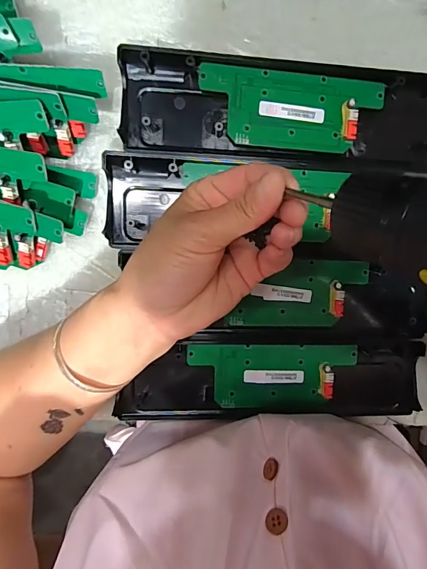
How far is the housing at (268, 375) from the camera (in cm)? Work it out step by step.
Opposite edges: (115, 397), (417, 393)
Real size ≈ 25.0 cm
Size in pixels = √((417 - 115)² + (397 - 393)²) = 302 px
Focal length ≈ 380 px
Depth = focal length · real size / size in pixels = 380 · 25.0 / 302 = 31.5 cm
